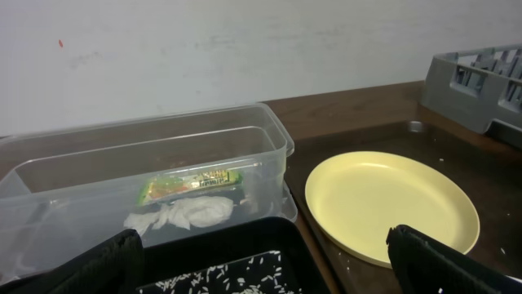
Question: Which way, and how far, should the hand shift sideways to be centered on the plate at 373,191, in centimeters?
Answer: right by 14.4

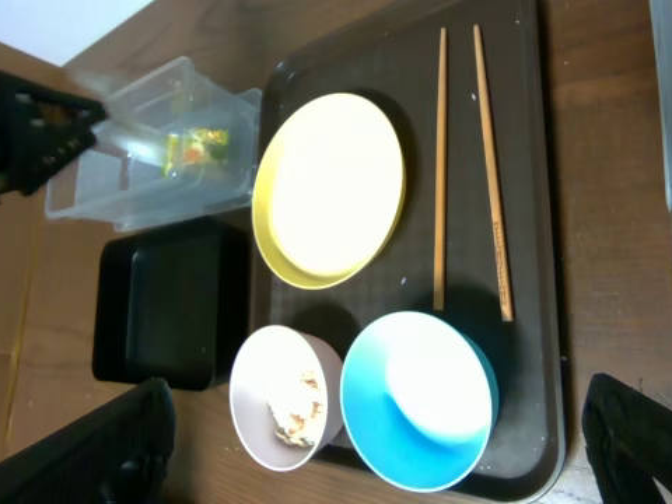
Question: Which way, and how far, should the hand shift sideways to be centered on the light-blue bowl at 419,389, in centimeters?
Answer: right by 3.7

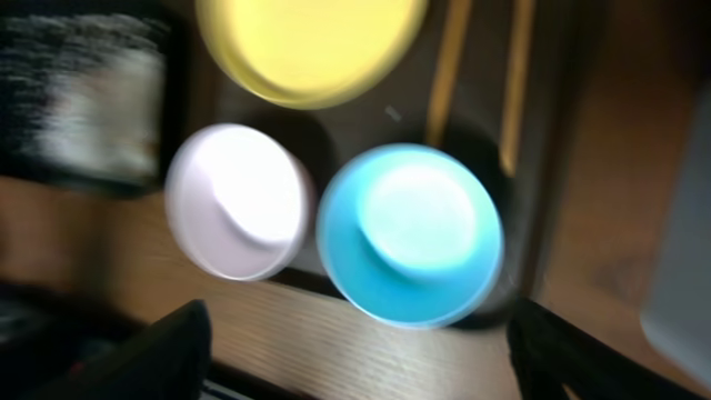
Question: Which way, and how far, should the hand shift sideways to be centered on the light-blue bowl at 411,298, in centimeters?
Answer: right by 4.3

